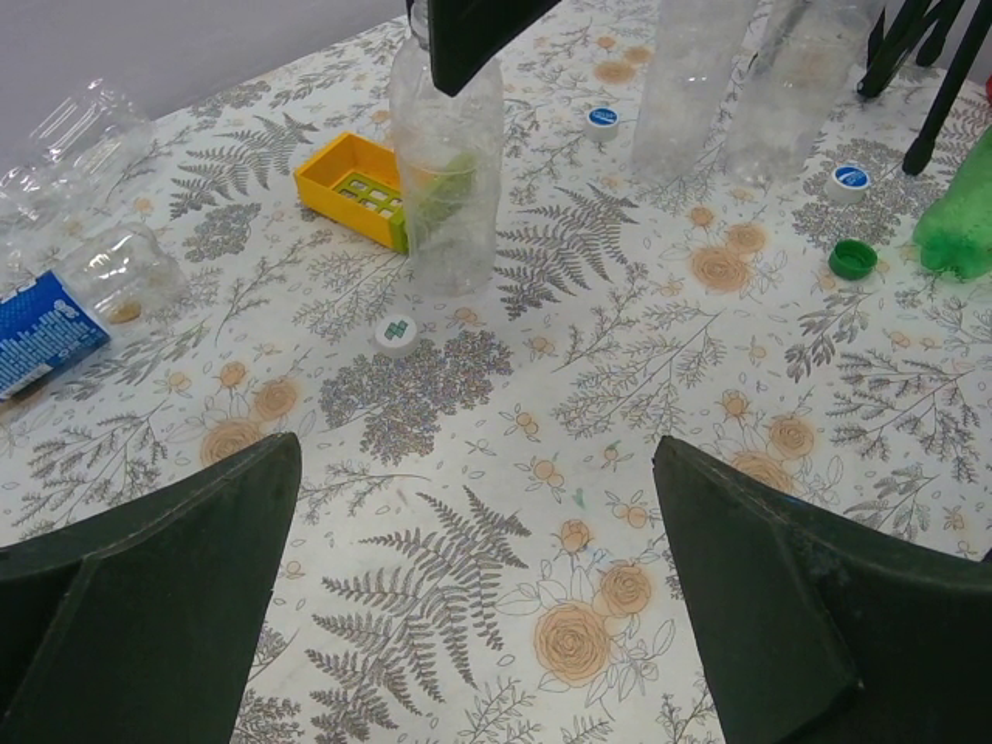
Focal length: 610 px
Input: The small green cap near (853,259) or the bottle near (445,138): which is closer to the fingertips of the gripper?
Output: The bottle
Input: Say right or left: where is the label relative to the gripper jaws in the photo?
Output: Left
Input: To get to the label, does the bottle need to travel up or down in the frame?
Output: Down
